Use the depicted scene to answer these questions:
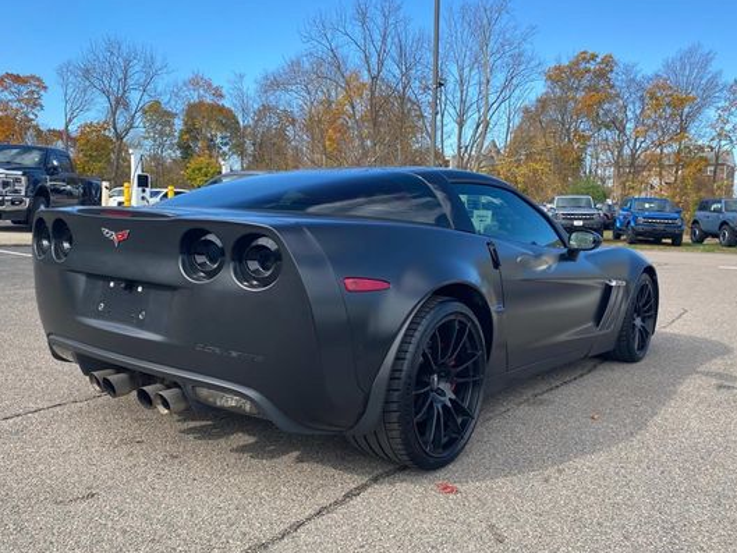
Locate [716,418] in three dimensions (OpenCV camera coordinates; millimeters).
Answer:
(1963, 801, 3896)

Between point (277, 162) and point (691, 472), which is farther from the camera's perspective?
point (277, 162)

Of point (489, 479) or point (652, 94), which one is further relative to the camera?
point (652, 94)

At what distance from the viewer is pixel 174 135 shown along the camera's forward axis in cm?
5356

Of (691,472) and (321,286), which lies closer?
(321,286)

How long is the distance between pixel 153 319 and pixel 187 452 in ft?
2.25

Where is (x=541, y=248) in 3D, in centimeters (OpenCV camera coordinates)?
(101, -16, 402)

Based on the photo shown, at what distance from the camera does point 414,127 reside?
2268 centimetres

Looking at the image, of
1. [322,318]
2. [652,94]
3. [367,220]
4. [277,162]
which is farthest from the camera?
[652,94]

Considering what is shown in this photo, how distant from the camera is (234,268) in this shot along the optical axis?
2.56 meters

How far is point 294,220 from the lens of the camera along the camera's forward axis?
266 cm

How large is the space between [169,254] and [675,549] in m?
2.16

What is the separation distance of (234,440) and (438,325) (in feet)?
3.73

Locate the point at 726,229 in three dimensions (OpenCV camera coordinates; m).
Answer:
(12.07, -1.60, 23.30)

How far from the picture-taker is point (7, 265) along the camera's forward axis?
982cm

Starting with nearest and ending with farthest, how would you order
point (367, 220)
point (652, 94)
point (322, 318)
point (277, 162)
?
point (322, 318) → point (367, 220) → point (277, 162) → point (652, 94)

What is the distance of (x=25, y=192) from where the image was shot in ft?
48.2

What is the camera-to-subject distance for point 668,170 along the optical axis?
42.6 meters

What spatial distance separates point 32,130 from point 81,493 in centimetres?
5720

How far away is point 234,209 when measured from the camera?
319 centimetres

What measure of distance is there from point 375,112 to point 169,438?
19911mm

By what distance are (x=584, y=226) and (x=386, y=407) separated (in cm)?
2515

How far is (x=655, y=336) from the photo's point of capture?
6.31 metres
